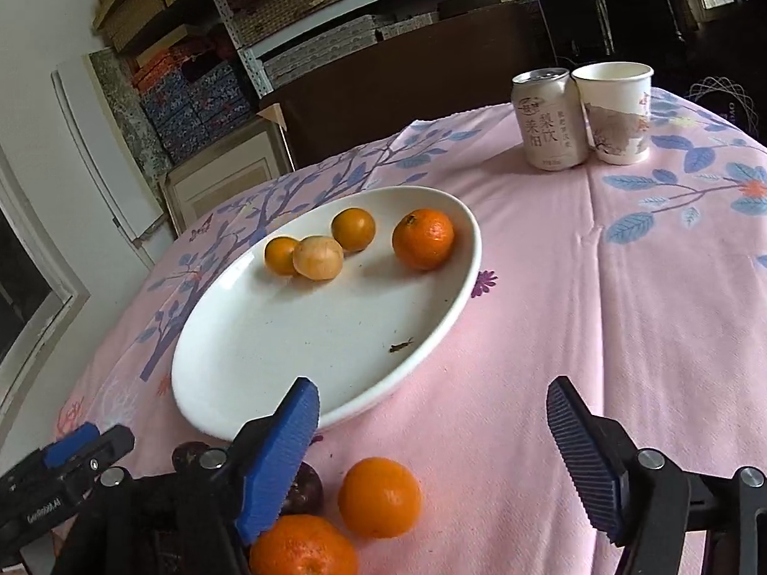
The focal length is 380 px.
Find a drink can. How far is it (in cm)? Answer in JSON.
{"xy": [548, 119], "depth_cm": 30.2}
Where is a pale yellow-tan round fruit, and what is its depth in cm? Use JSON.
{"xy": [319, 258], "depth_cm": 29.1}
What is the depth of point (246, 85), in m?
1.113
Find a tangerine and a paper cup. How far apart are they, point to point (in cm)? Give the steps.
Tangerine: pixel (424, 239), depth: about 25.3 cm
Paper cup: pixel (615, 110), depth: about 26.8 cm
Gap across the image: about 19.4 cm
Depth gap = 26.8 - 25.3 = 1.5 cm
Distance = sqrt(gap across the image^2 + depth gap^2) = sqrt(19.4^2 + 1.5^2) = 19.5 cm
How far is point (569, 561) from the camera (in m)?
0.112
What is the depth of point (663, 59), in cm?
170.9
